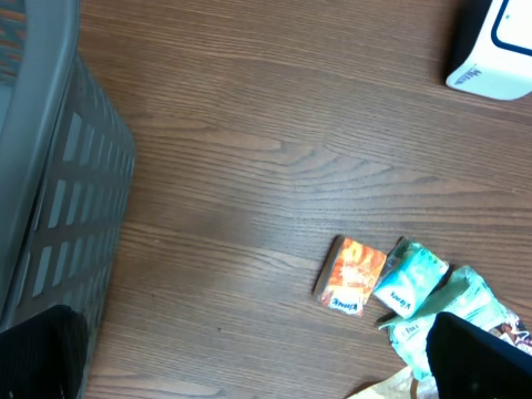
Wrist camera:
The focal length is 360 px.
Reaching the grey plastic basket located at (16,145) means the fingers travel 7.6 cm left, 3.7 cm up and 4.1 cm forward.
